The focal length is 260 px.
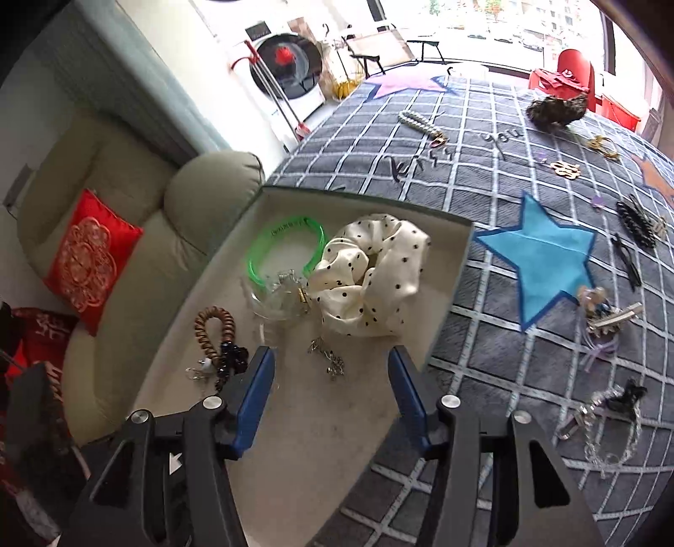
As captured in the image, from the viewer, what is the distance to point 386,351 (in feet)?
0.538

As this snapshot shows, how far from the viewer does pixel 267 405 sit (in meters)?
0.174

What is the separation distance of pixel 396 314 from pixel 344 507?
0.435 feet

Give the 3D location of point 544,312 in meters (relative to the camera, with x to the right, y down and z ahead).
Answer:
(0.149, 0.017, 0.134)

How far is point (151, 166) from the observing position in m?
0.741

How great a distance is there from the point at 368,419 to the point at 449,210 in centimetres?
17.8

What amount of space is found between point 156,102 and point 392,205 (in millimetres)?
870

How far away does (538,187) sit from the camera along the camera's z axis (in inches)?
6.87

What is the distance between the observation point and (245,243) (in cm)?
25.0

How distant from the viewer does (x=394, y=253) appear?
0.133m

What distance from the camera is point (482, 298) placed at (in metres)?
0.158

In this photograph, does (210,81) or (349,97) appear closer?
(349,97)

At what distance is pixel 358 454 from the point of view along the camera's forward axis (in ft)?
0.455

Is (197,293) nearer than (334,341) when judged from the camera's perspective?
No

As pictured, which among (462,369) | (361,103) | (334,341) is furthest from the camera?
(361,103)

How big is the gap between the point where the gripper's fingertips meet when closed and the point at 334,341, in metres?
0.050

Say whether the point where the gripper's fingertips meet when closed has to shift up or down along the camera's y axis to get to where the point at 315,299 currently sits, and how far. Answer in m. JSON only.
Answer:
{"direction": "up", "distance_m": 0.029}

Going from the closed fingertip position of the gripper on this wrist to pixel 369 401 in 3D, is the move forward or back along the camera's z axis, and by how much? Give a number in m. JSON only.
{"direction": "forward", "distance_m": 0.024}

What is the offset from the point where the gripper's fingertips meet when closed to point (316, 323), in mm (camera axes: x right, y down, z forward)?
(-11, -10, 60)

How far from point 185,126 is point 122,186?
0.334 meters

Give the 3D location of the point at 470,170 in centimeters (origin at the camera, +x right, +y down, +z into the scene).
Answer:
(13.9, -11.6, 21.0)

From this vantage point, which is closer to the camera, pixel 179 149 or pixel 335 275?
pixel 335 275

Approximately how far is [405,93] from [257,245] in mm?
361

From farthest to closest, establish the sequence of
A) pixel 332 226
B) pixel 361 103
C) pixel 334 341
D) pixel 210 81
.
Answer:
pixel 210 81
pixel 361 103
pixel 332 226
pixel 334 341

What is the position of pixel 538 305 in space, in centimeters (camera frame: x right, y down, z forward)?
(14.6, 1.2, 13.8)

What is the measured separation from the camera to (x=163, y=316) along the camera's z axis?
1.545 feet

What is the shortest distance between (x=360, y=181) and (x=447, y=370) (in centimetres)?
19.8
